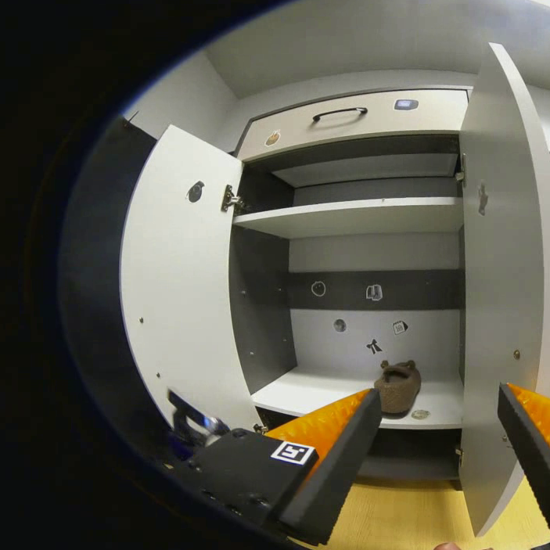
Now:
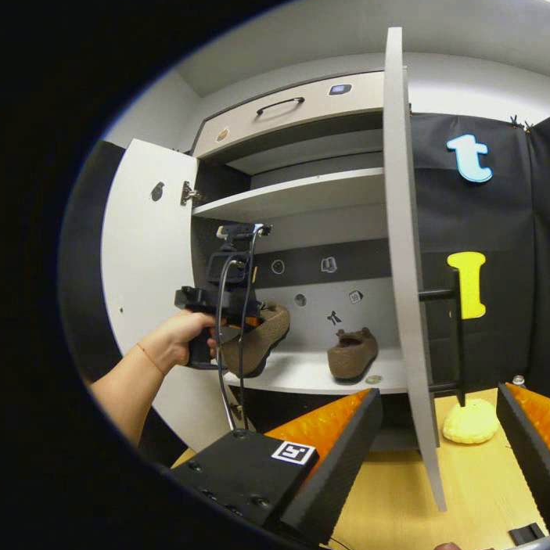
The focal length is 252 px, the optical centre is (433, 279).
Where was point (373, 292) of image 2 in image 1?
[419, 324]
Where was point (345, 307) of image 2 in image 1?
[387, 336]
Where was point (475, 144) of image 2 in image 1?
hidden
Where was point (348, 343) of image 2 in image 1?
[393, 375]
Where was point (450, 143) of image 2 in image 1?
hidden
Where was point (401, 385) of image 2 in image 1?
[452, 421]
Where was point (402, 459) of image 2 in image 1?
[430, 487]
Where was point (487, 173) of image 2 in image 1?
hidden
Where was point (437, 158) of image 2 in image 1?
hidden
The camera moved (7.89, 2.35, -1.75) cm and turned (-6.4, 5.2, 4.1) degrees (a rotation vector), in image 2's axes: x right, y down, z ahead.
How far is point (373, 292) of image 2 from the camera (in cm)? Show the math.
Match in image 1: (419, 324)
Lens distortion: too large to triangulate
Depth ≈ 70.8 cm
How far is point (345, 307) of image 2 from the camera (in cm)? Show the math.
Match in image 1: (387, 336)
Lens distortion: too large to triangulate
Depth ≈ 70.1 cm
